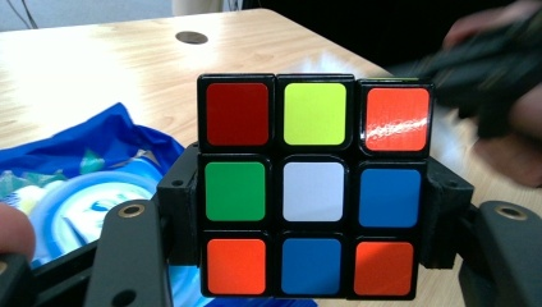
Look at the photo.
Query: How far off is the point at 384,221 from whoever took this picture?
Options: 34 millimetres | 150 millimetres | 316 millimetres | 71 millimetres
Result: 71 millimetres
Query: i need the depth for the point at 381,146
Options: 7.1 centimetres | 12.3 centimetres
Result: 7.1 centimetres
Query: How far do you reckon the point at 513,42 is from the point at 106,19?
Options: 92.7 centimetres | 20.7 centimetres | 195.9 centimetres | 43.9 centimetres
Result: 195.9 centimetres
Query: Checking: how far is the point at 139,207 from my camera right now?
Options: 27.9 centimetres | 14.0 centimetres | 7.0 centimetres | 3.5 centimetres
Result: 7.0 centimetres
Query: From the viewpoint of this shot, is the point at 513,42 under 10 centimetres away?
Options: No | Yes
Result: No
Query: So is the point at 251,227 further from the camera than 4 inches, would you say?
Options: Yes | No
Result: No
